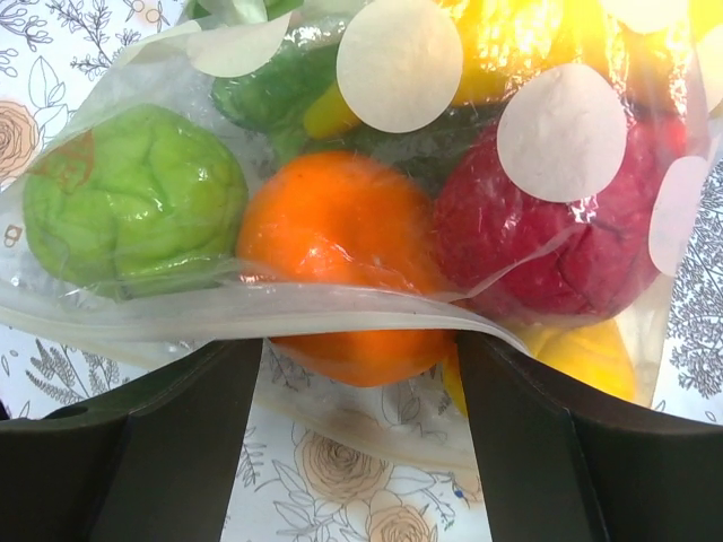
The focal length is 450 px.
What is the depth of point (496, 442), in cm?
10.7
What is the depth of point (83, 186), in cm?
12.1
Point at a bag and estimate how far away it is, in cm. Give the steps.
Pixel: (345, 181)
Opposite edges: (27, 171), (697, 203)
Span in pixels = √((697 - 27)² + (203 - 171)²) = 671 px
Physical span ≈ 18.3 cm
Depth = focal length · physical span / span in pixels = 450 · 18.3 / 671 = 12.3 cm
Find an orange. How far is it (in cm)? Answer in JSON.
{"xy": [340, 219], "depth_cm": 11.7}
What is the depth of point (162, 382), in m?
0.09
